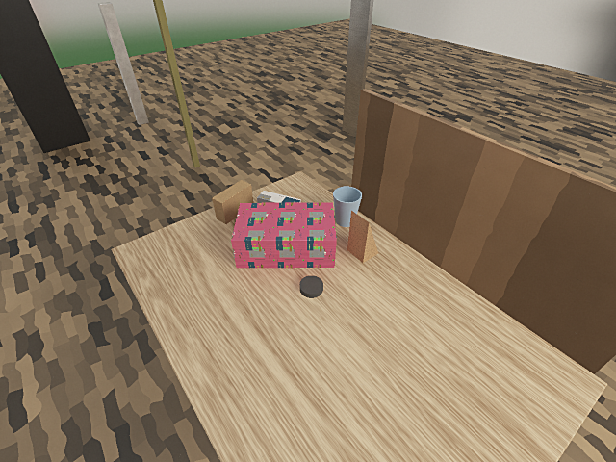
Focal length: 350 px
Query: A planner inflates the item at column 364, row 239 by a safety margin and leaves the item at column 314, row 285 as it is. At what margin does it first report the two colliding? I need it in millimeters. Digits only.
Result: 122
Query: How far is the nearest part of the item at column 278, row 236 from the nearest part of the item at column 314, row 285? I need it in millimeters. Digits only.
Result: 37
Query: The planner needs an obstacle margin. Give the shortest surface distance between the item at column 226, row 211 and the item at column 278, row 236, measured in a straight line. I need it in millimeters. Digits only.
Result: 54
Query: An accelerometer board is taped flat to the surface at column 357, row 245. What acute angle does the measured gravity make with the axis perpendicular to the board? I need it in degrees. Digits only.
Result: 90
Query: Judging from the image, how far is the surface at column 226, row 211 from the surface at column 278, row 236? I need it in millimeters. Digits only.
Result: 223
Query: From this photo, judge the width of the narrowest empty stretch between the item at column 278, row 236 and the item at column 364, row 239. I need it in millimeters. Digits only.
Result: 36
